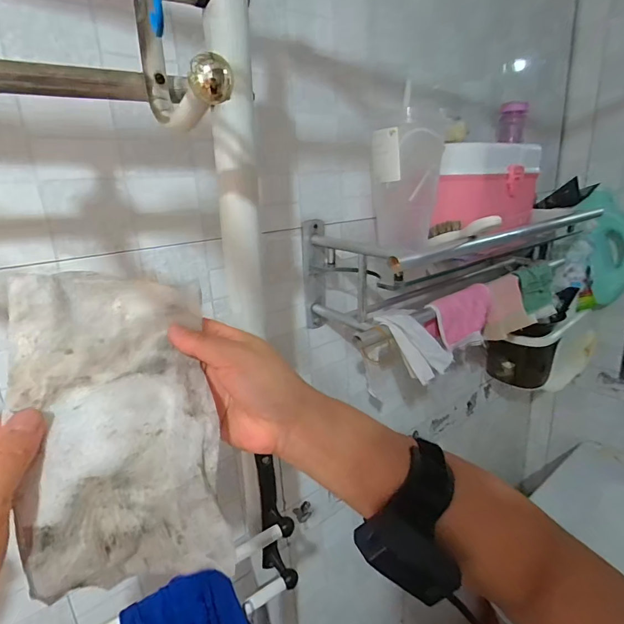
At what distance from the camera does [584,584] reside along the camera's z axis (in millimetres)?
261

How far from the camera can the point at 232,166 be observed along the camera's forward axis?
31.4 centimetres

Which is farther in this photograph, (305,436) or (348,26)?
(348,26)

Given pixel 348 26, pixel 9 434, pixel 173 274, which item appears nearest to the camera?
pixel 9 434

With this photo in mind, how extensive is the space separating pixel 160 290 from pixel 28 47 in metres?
0.266

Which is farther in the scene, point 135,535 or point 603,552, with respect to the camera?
point 603,552

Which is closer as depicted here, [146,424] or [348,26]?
[146,424]

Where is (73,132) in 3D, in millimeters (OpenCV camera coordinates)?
(-226, -170, 381)

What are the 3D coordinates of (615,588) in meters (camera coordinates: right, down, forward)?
(0.203, 0.185, 0.269)

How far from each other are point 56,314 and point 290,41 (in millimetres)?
452

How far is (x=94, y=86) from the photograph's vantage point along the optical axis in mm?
254

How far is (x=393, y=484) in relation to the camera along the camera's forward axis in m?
0.276

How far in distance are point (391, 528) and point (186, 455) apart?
13.6cm

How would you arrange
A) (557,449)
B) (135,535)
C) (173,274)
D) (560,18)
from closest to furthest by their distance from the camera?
(135,535)
(173,274)
(560,18)
(557,449)

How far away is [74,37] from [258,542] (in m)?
0.505

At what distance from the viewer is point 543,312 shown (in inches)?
30.72

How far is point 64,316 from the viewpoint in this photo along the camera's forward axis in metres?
0.254

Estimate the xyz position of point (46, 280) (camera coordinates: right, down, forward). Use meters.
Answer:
(-0.166, -0.019, 0.252)

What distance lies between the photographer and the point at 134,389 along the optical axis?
260mm

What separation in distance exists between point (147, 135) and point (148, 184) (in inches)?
1.95

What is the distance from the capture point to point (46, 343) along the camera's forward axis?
0.805ft

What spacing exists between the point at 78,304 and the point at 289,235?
0.334m

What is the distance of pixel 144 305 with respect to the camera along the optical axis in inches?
11.12
